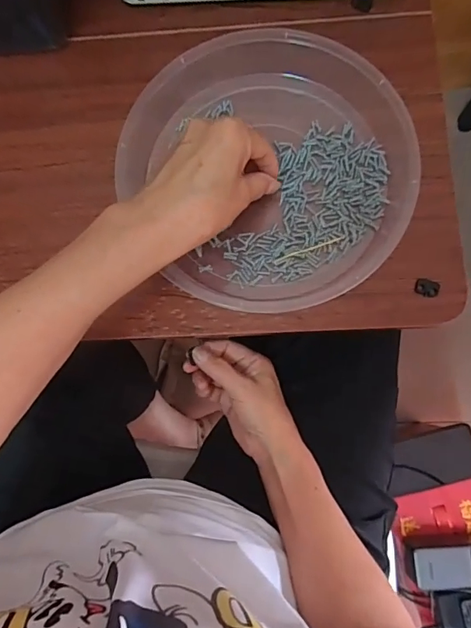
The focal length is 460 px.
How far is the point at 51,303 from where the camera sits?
273 mm

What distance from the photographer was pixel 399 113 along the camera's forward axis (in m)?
0.364

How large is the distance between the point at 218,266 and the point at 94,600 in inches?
9.69

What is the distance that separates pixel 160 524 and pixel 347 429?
199mm

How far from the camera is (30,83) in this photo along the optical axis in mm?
447

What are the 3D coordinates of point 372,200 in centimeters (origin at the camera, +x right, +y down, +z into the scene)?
(11.5, -9.5, 38.5)

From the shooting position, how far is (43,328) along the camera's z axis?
0.269m

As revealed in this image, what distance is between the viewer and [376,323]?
37.9 centimetres

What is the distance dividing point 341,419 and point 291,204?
0.215 m

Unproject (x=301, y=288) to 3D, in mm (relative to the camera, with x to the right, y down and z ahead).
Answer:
(54, -21, 374)

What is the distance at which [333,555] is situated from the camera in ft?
1.218

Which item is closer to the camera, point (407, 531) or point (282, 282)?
point (282, 282)

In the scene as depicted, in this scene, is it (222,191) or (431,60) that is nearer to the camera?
(222,191)

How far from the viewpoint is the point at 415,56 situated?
0.412 m

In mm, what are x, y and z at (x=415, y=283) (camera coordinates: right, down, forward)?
(147, -25, 373)

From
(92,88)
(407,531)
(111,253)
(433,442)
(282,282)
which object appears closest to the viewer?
(111,253)

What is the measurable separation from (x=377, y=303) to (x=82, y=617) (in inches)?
11.50

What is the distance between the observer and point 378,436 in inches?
17.91

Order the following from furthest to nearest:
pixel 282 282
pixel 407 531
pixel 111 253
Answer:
pixel 407 531
pixel 282 282
pixel 111 253

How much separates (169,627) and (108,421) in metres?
0.343

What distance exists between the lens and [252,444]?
0.428 metres

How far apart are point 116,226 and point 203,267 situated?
105 mm
